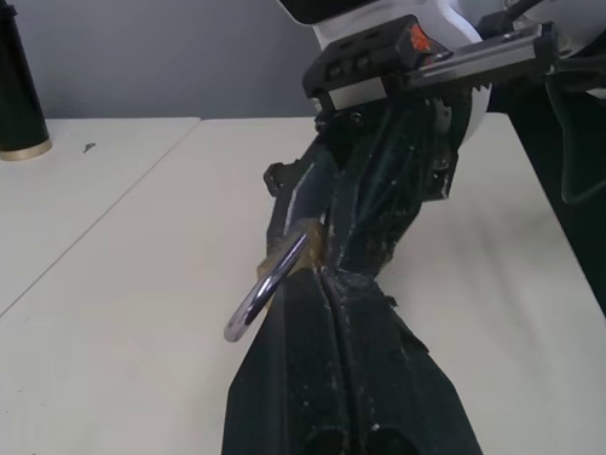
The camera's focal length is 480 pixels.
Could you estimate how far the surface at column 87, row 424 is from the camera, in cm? 23.9 cm
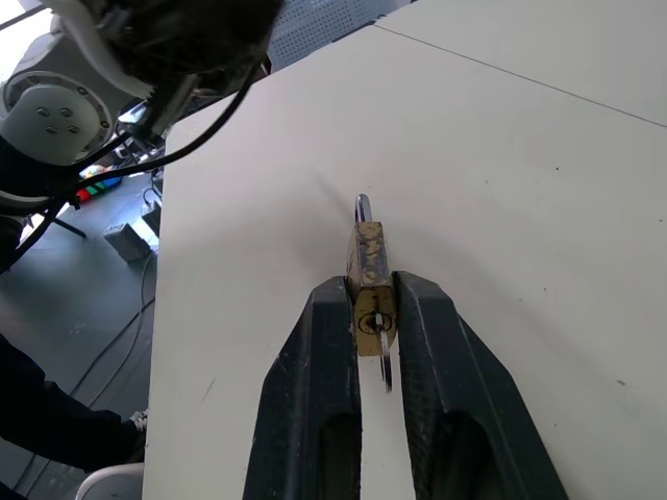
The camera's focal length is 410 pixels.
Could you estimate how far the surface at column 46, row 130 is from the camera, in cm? 22.9 cm
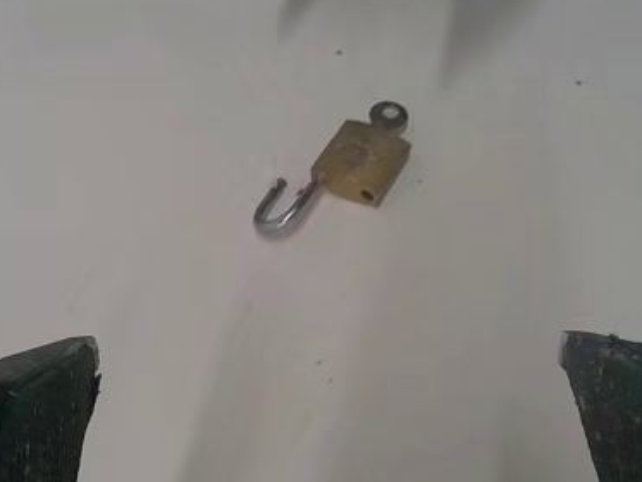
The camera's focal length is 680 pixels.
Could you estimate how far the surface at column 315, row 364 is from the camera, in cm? 18.3 cm
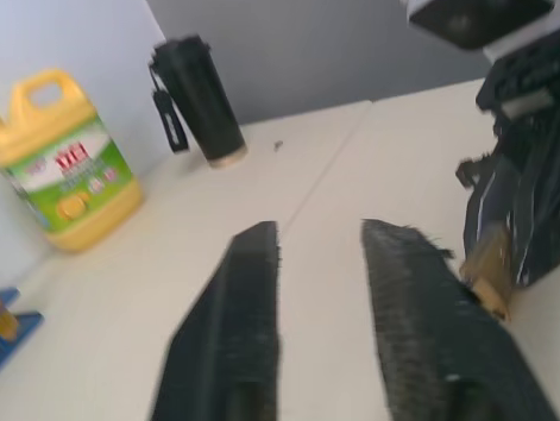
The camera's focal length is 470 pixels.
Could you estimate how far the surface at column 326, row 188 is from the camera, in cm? 52.2 cm
